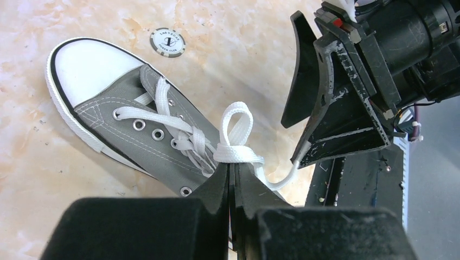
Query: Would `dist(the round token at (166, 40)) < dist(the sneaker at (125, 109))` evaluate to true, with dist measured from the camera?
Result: No
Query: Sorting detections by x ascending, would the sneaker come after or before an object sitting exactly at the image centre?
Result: Before
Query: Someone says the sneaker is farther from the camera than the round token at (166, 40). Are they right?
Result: No
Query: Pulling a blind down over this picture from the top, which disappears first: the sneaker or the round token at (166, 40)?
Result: The round token
